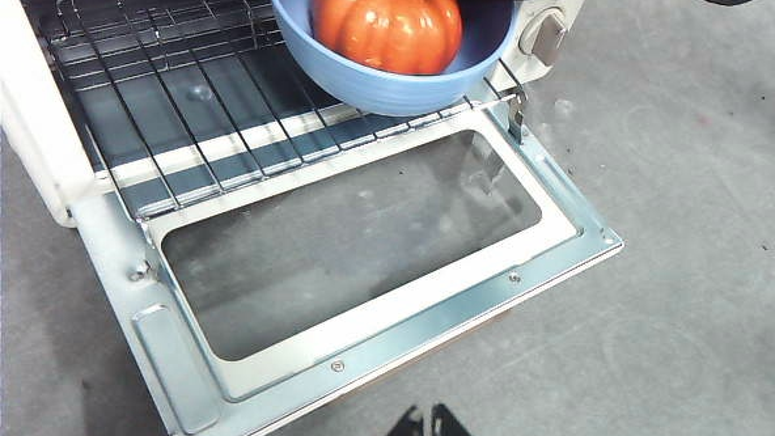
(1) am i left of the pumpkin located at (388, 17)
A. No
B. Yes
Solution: A. No
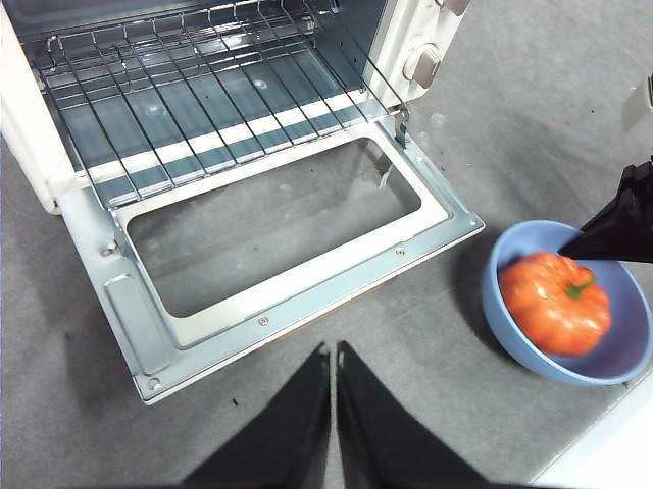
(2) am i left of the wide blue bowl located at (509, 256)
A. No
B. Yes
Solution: B. Yes
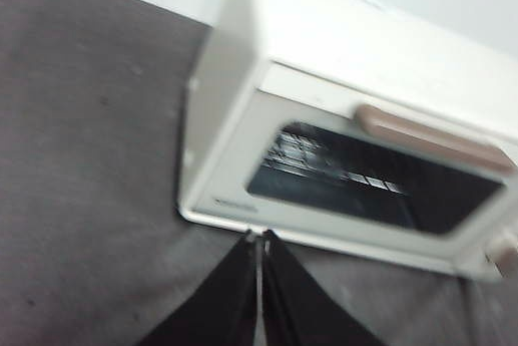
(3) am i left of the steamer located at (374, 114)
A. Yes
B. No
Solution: A. Yes
